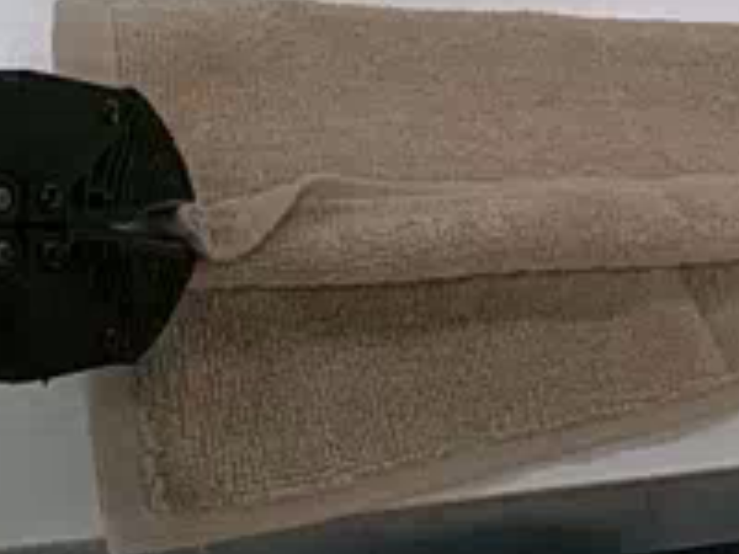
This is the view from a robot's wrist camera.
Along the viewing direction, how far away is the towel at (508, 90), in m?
0.294 m, roughly.

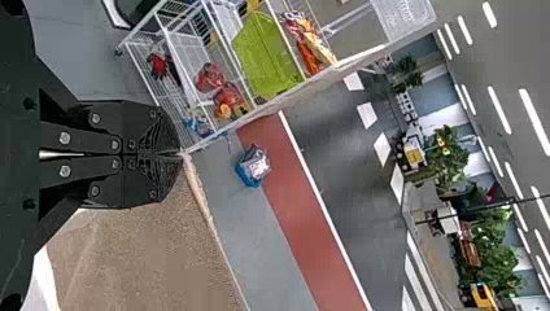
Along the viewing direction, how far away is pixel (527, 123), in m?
5.203 m, roughly.

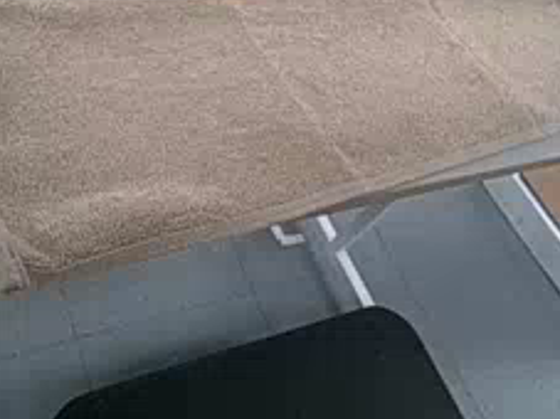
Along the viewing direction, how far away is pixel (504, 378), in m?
1.413 m, roughly.

